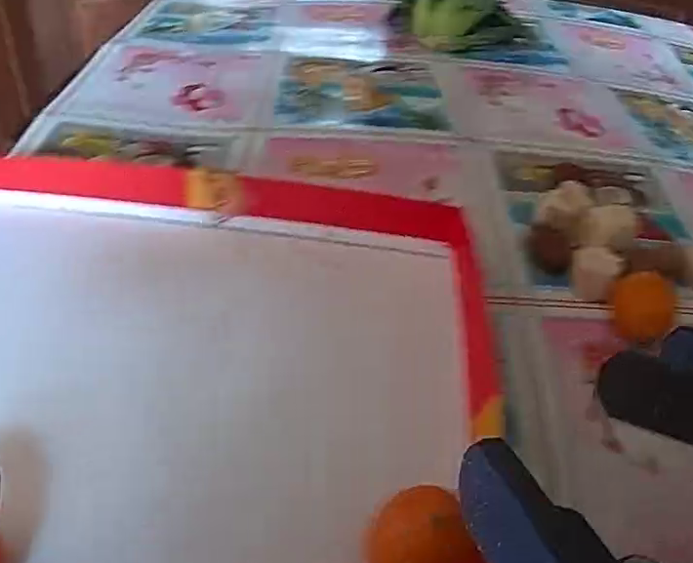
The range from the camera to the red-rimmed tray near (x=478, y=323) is 0.225m.
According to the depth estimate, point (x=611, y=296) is 0.266m from the camera.
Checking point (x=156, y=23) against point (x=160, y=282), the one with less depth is point (x=160, y=282).
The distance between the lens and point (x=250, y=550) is 0.165m.
